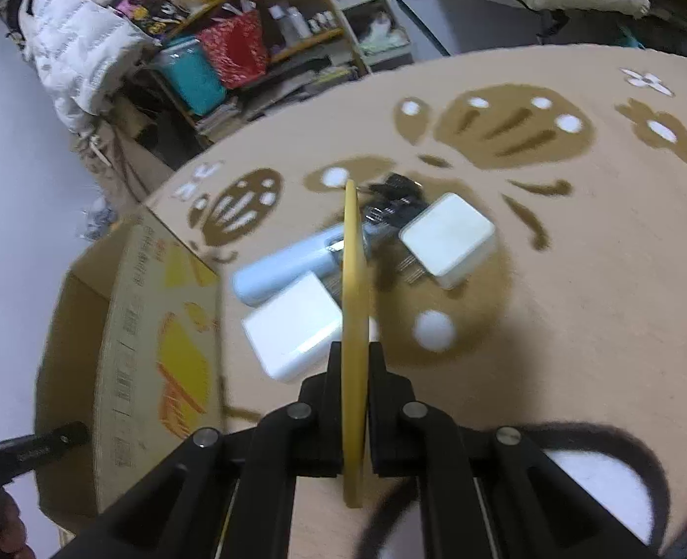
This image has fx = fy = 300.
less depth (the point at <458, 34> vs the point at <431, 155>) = point at <431, 155>
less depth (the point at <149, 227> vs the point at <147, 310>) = point at <147, 310>
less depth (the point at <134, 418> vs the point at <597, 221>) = point at <134, 418>
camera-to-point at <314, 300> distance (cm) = 19.8
